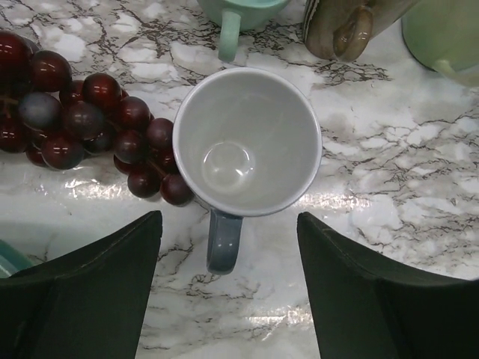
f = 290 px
A curtain drawn across the picture starting from the left side would cover which first, the green mug @ <439, 28> or the brown mug @ <340, 28>?
Answer:
the brown mug
Which way should the camera turn, left or right, for the green mug @ <439, 28> to still be visible after whatever is at the centre of the current view has left the frame?
Answer:
right
The brown mug @ <340, 28> sits toward which compass direction, west or east, if this photo was taken with the camera level and looking south?
Answer:
west
